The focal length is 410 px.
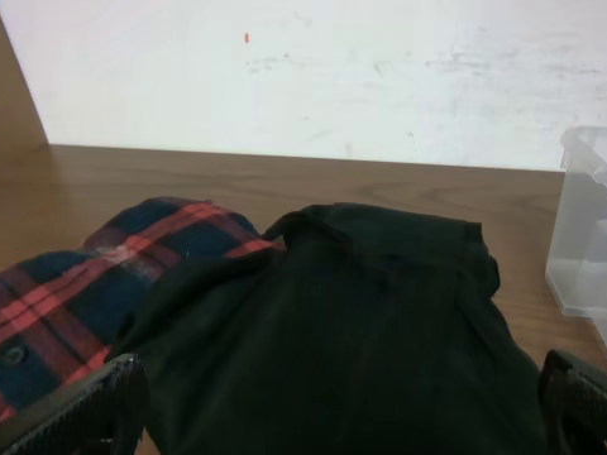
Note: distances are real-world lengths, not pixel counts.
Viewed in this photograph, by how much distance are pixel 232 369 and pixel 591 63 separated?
54.3cm

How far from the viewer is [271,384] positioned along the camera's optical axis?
238mm

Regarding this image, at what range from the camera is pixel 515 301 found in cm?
34.6

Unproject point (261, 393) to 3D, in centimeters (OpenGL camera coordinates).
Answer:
(-2.3, -9.4, -23.3)

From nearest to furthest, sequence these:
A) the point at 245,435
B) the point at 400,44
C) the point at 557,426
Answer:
the point at 557,426 < the point at 245,435 < the point at 400,44

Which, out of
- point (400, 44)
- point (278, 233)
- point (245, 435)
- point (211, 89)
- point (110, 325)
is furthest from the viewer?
point (211, 89)

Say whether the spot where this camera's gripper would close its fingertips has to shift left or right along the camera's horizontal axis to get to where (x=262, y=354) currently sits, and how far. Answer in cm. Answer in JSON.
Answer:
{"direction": "left", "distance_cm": 3.1}

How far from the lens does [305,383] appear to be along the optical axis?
24.0cm

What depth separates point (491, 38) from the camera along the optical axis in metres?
0.487

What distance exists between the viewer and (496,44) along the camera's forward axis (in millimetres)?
489

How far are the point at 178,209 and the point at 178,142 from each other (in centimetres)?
29.6

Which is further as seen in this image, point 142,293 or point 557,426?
point 142,293

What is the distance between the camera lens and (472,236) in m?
0.360

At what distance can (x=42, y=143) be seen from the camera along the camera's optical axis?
0.683m

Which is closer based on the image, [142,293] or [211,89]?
[142,293]

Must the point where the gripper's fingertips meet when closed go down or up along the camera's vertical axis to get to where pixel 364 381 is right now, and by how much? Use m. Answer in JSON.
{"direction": "down", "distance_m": 0.057}

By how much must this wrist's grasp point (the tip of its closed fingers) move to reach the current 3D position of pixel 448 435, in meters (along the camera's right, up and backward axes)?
(0.071, -0.077, -0.116)

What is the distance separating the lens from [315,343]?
0.261m

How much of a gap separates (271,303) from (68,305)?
13.4 centimetres

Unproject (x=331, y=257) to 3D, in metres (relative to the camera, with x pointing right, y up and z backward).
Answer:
(0.024, -0.024, -0.332)

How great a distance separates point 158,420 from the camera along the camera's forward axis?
0.227 m

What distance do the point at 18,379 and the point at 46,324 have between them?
37 mm

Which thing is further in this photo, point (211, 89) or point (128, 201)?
point (211, 89)

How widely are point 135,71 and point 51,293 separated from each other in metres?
0.412

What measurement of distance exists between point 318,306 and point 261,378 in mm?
66

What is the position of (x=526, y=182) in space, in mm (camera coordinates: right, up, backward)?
(303, 61, -534)

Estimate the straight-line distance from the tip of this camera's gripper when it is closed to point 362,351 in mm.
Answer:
171
